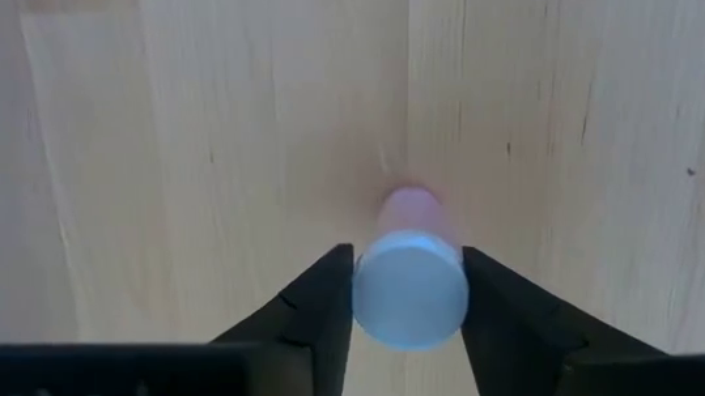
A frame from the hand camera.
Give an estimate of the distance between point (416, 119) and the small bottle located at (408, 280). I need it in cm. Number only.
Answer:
7.0
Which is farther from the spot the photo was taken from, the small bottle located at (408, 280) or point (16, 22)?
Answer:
point (16, 22)
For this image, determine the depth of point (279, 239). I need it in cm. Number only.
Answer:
16.1
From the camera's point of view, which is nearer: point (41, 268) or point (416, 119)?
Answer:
point (416, 119)
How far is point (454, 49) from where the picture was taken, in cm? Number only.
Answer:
13.4
